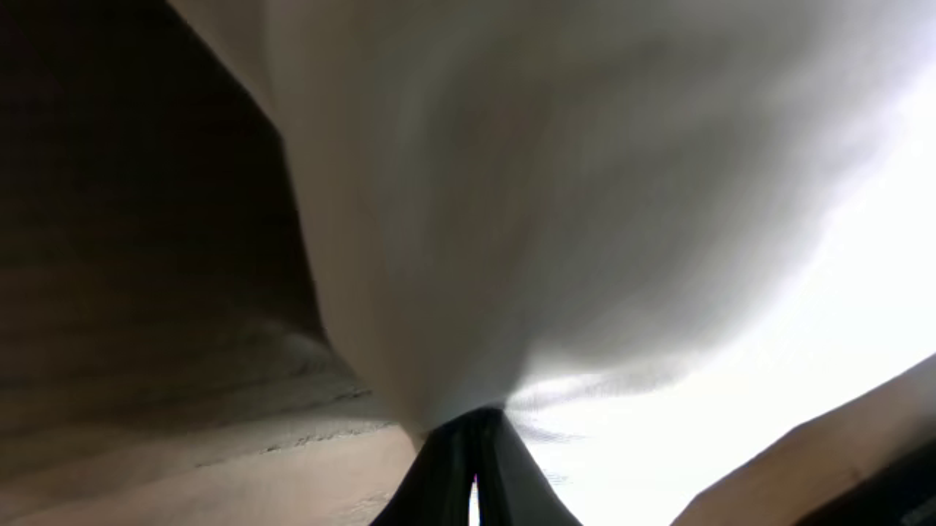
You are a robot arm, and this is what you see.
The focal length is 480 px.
distance gripper fingertips→the white fabric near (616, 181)?
Answer: 5.6cm
